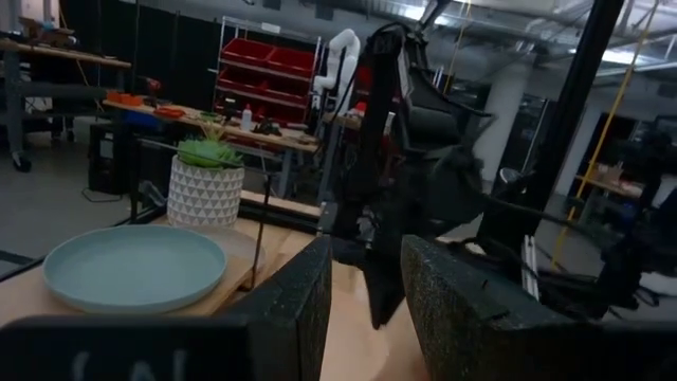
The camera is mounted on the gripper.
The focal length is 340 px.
> What is the depth value of the point at (x=534, y=92) (meters)?
4.48
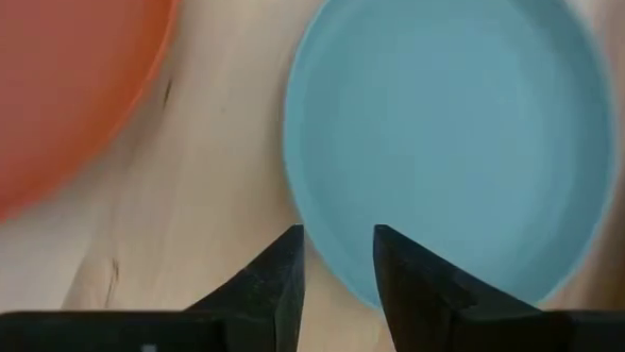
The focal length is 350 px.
> What is the depth value of the point at (x=240, y=251) (meters)?
0.16
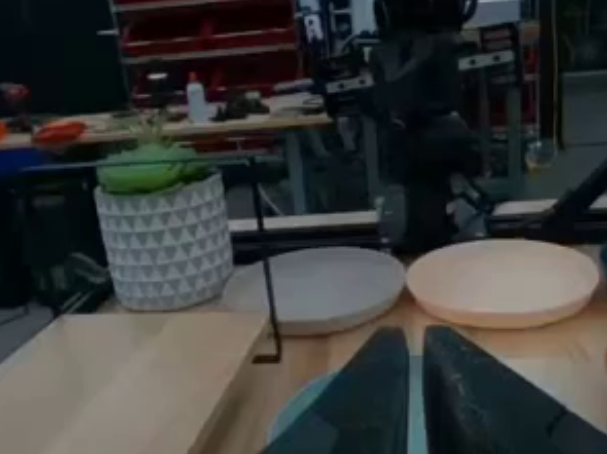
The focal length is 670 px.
> What is the depth value of the point at (x=93, y=399) (meters)?
0.44
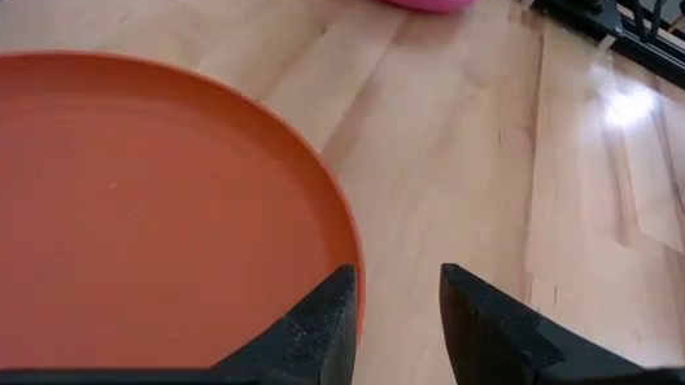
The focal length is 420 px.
> What is the depth value of the point at (x=422, y=383) (meters)?
0.18
